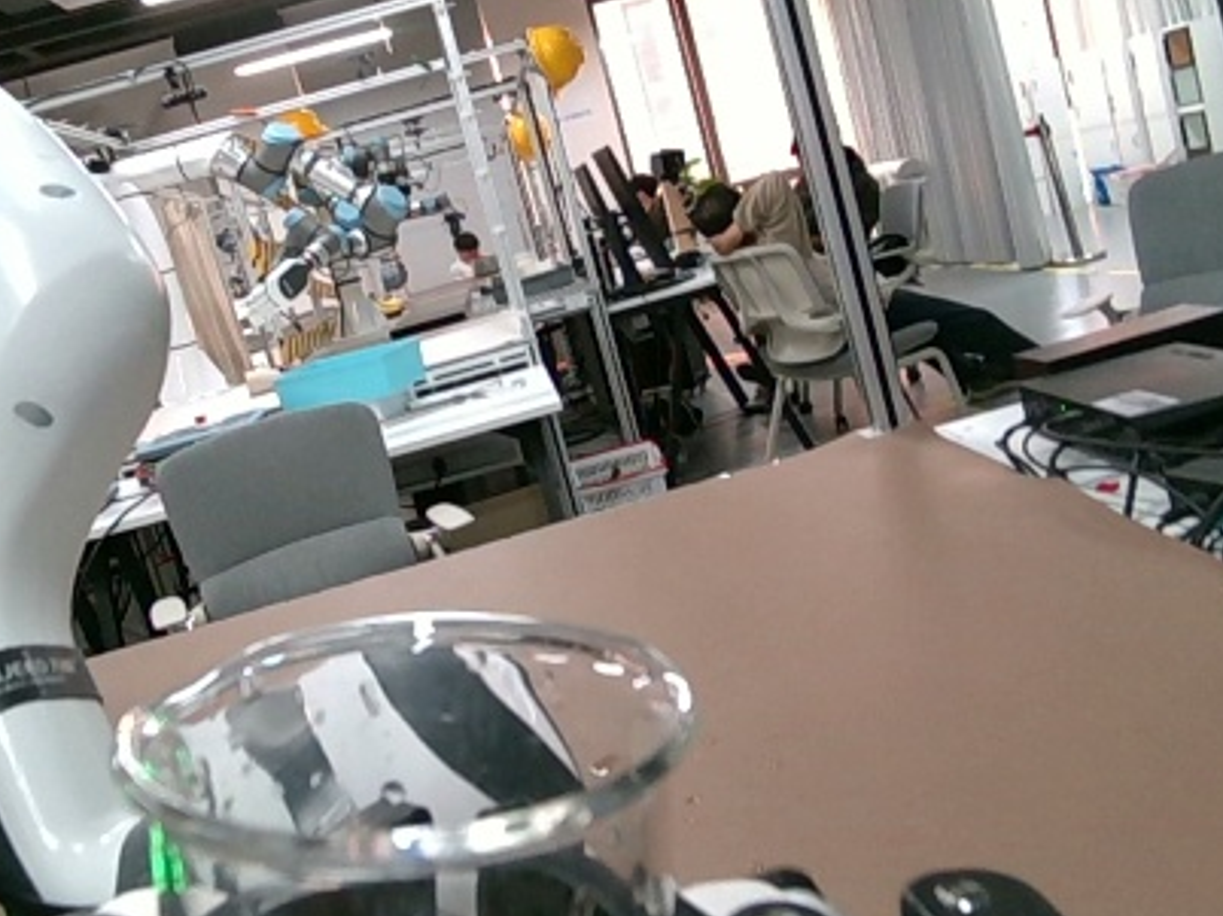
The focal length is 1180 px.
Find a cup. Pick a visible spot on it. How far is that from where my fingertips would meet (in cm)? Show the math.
Where the fingertips would meet: at (464, 814), depth ~ 16.4 cm
Cup: at (491, 829), depth ~ 9.8 cm
Ahead = object depth - fingertip depth = 9.8 - 16.4 = -6.6 cm
Right of the fingertips ~ 0.7 cm
Down from the fingertips ~ -2.3 cm
Straight-line distance = sqrt(ahead**2 + right**2 + down**2) = sqrt((-6.6)**2 + 0.7**2 + (-2.3)**2) = 7.0 cm
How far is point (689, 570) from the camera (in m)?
1.113
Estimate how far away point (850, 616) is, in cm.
90.8
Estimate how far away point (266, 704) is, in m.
0.131
